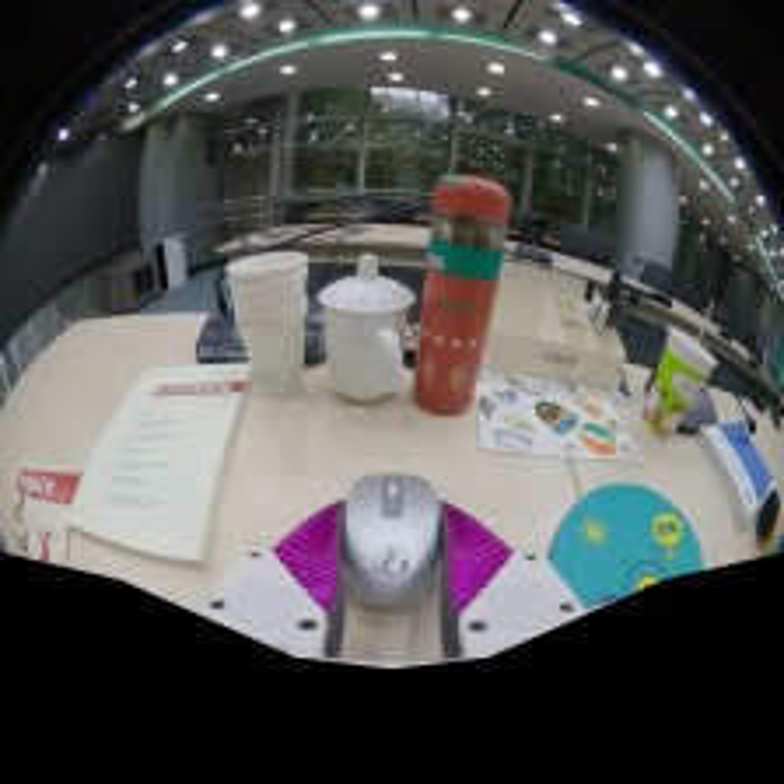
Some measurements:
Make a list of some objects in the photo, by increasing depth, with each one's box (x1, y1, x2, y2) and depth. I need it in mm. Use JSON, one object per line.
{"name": "white paper booklet", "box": [70, 364, 248, 564], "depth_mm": 194}
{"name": "red thermos bottle", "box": [413, 175, 511, 416], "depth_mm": 204}
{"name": "white paper cup", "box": [228, 252, 308, 284], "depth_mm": 237}
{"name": "white lidded mug", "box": [318, 256, 416, 402], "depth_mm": 245}
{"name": "white paper cup", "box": [228, 270, 308, 318], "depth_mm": 251}
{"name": "white paper cup", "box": [234, 298, 308, 329], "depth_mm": 259}
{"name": "white paper cup", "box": [238, 315, 304, 396], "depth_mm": 284}
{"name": "colorful sticker sheet", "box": [476, 374, 640, 462], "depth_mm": 317}
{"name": "beige storage box", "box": [483, 262, 626, 388], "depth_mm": 390}

